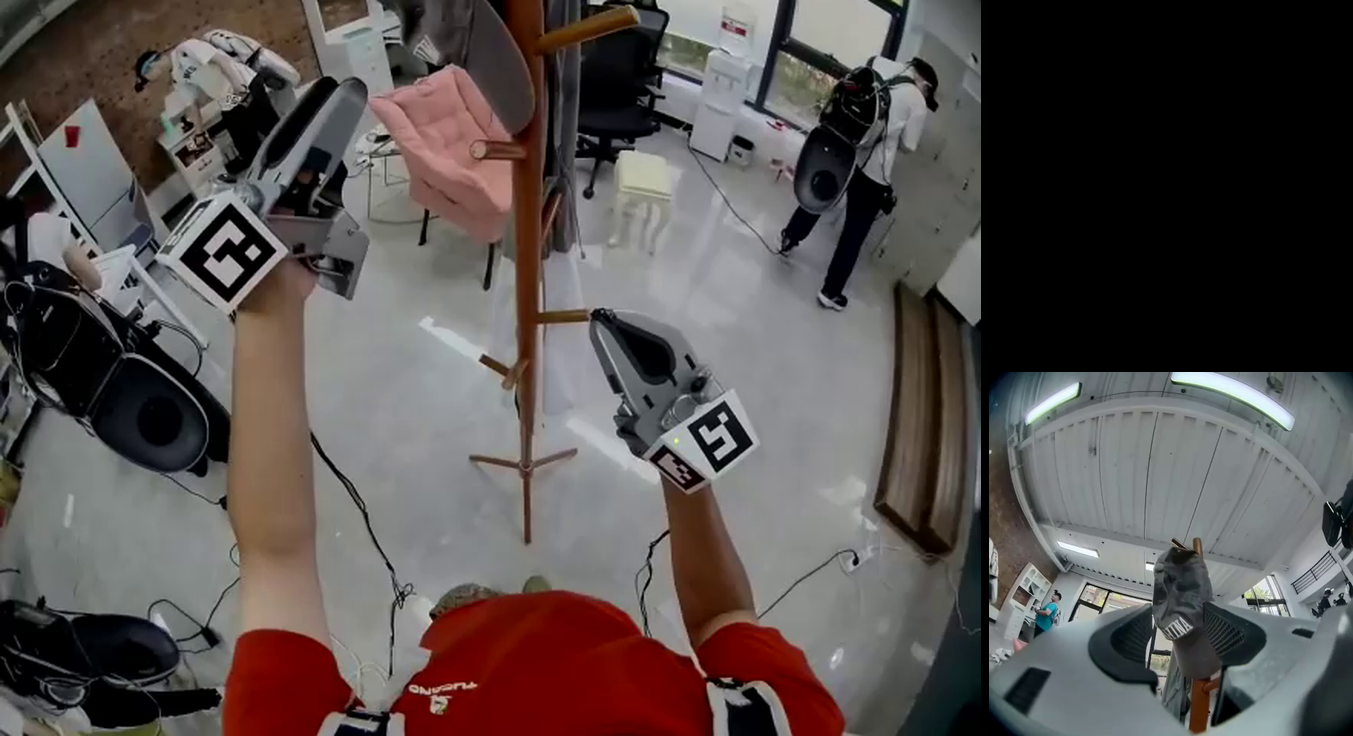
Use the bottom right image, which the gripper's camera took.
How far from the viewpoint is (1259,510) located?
125.0 cm

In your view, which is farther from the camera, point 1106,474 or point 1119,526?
point 1119,526

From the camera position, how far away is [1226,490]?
46.41 inches

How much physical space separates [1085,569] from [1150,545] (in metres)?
3.032

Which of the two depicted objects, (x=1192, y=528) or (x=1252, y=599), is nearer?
(x=1192, y=528)

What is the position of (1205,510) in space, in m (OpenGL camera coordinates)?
(0.492, 0.636, -1.435)

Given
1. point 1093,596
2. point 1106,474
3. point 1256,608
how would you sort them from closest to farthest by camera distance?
point 1106,474
point 1093,596
point 1256,608

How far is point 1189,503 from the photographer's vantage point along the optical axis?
4.614 feet

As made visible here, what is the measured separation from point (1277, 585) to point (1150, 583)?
7.190 meters

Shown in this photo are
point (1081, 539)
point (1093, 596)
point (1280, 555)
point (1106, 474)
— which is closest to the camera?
point (1106, 474)

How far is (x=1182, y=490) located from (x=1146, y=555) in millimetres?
1502

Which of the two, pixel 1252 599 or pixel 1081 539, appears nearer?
pixel 1081 539

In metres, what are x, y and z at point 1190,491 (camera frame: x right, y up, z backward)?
(0.248, 0.825, -1.283)

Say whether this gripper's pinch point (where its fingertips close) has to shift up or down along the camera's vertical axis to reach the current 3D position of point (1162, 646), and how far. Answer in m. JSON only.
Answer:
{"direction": "down", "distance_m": 2.603}

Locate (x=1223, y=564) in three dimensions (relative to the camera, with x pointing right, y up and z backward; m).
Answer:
(1.033, -0.223, -1.977)

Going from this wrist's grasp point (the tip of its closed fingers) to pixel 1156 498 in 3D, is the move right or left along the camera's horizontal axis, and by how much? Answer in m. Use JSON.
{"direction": "left", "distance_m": 0.220}

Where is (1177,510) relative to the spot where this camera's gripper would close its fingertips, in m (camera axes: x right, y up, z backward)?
(0.065, 0.693, -1.391)

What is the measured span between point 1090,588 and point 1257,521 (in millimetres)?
4845

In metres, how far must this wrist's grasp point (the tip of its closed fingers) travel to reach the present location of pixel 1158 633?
3.528

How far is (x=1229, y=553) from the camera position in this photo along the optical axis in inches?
77.60

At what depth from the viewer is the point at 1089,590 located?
3123 millimetres

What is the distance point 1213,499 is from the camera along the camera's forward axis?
1303mm

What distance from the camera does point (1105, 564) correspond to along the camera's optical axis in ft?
9.207

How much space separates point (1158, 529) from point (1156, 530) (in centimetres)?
2.9

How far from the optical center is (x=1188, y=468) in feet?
3.528

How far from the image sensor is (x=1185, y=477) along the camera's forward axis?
1162mm

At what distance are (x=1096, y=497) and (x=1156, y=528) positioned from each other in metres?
1.130
